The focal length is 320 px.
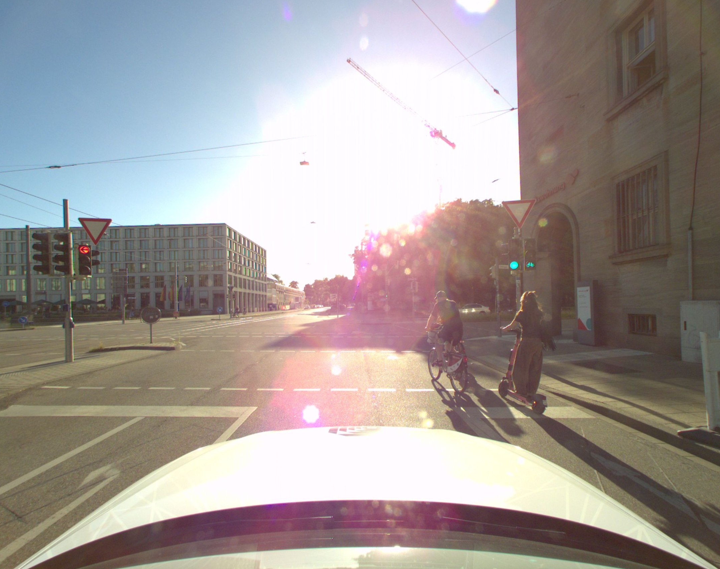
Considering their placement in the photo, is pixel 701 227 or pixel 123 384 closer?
pixel 123 384

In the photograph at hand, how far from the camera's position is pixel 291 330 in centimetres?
1917

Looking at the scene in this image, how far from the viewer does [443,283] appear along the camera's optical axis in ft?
143

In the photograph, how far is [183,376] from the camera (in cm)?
698

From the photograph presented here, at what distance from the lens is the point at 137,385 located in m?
6.21

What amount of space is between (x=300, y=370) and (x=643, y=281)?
901 cm

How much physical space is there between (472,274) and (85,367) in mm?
41479

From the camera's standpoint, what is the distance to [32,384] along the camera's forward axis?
617cm

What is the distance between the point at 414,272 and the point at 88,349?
35.7 meters

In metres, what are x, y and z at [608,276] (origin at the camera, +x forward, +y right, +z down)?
(9.76, 7.23, -0.20)

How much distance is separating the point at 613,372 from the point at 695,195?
14.1ft

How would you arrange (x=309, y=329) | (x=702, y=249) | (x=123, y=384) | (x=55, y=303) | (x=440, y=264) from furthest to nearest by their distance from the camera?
1. (x=55, y=303)
2. (x=440, y=264)
3. (x=309, y=329)
4. (x=702, y=249)
5. (x=123, y=384)

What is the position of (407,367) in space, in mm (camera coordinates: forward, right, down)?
(8038, 1159, 2057)

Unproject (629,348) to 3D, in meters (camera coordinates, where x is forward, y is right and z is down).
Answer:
(8.85, 7.20, 1.71)

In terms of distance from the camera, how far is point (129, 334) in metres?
19.2

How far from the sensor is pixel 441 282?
44.1 metres

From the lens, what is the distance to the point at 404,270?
1739 inches

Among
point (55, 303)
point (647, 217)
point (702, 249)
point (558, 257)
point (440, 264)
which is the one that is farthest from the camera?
point (55, 303)

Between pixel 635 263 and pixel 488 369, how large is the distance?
496cm

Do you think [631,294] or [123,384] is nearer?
[123,384]

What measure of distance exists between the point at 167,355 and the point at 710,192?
1418 cm

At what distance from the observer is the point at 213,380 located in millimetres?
6645
